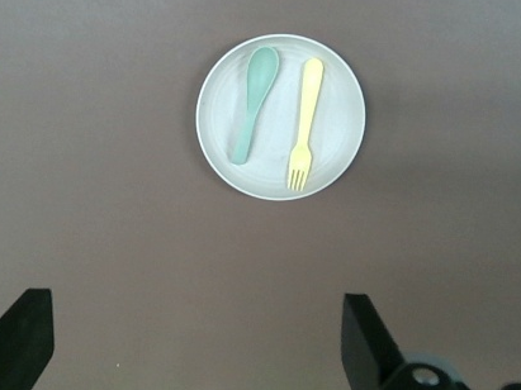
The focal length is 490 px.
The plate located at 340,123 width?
201 millimeters

